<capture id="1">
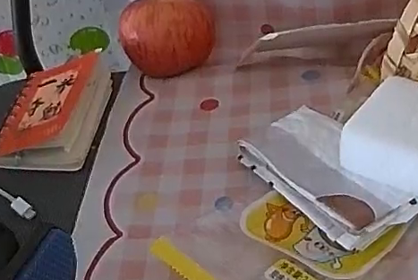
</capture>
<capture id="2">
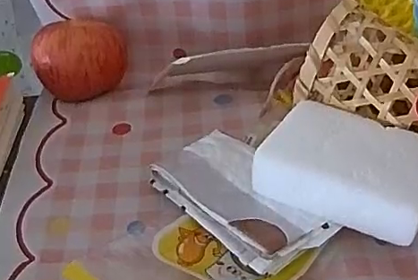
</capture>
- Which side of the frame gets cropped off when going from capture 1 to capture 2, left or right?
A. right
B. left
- B.
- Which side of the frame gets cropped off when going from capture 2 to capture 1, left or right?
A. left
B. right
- B.
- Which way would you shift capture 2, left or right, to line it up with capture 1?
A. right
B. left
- A.
